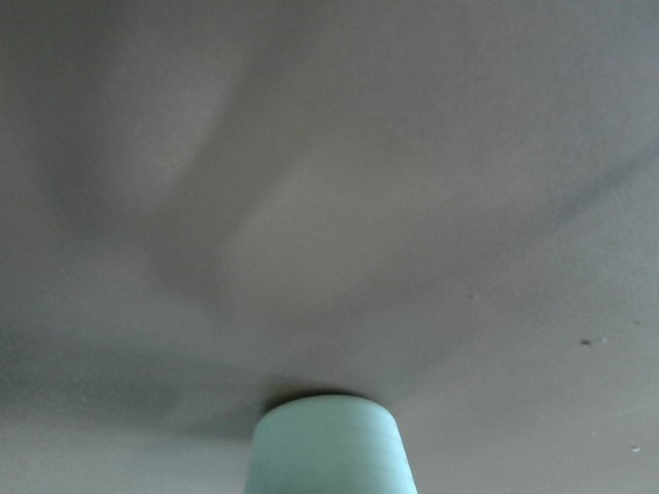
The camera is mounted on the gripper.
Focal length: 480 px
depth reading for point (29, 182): 100 millimeters.
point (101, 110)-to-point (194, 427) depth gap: 105 millimeters.
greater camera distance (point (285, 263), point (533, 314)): Point (533, 314).
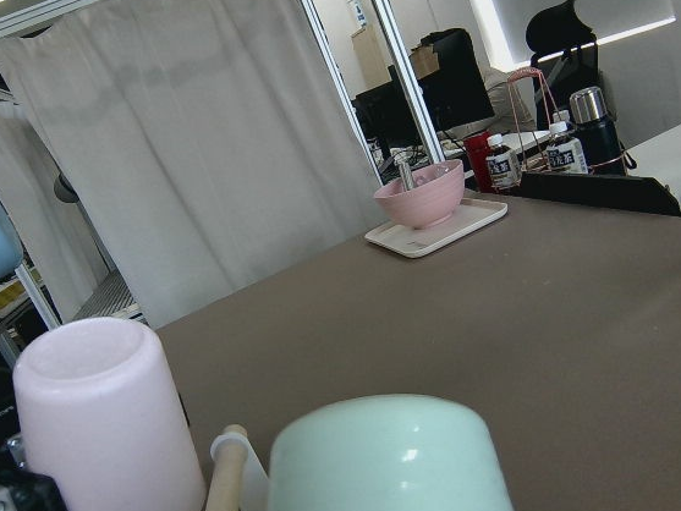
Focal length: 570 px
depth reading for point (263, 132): 1896 millimeters.
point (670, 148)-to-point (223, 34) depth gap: 482 millimeters.
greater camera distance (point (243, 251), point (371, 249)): Point (243, 251).
